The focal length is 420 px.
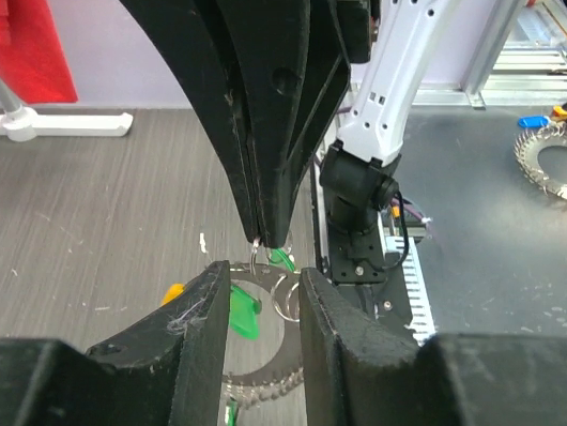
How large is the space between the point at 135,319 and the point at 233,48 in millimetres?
446

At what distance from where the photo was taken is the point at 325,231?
0.577 m

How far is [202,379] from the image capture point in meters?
0.083

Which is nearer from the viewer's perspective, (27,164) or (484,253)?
(484,253)

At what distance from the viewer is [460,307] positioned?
0.517 meters

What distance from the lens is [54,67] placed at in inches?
20.22

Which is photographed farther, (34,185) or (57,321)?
(34,185)

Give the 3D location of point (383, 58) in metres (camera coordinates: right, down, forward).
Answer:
(0.095, -0.146, 0.403)

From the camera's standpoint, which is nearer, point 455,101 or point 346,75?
point 346,75

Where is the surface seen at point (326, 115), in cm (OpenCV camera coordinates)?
(1.8, -4.0, 17.4)

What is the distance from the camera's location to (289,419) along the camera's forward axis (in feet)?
1.426

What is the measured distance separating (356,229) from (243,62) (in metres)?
0.459

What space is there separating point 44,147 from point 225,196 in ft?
1.043

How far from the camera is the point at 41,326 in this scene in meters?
0.485

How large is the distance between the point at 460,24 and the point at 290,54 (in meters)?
0.694

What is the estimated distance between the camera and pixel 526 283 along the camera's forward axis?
541mm

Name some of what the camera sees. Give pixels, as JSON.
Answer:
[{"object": "green-tagged key", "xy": [243, 313]}, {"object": "ring", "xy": [271, 377]}]

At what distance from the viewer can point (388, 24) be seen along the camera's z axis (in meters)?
0.385
